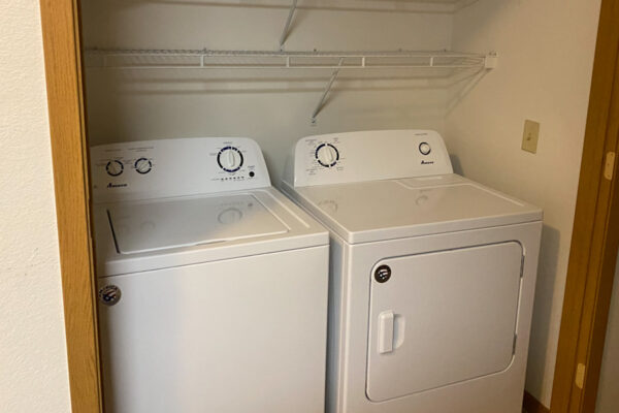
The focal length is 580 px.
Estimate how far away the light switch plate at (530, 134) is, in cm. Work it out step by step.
Edges: (532, 120), (528, 152)
Physical size ≈ 11.8 cm
Apparent size = √((532 - 528)² + (152 - 120)²) = 32 px
Distance = focal length × physical size / apparent size = 580 × 11.8 / 32 = 213.9 cm
